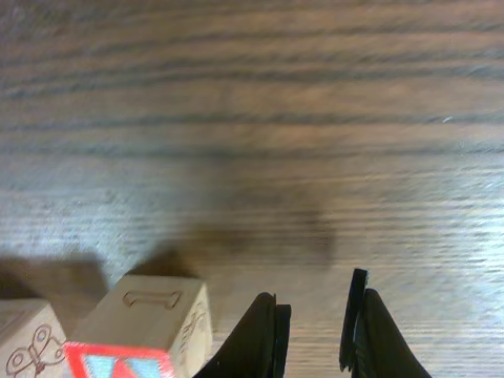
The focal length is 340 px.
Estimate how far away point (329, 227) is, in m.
0.105
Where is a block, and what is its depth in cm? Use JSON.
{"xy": [143, 336], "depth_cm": 9.5}
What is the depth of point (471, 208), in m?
0.099
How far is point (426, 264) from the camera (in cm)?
10.7
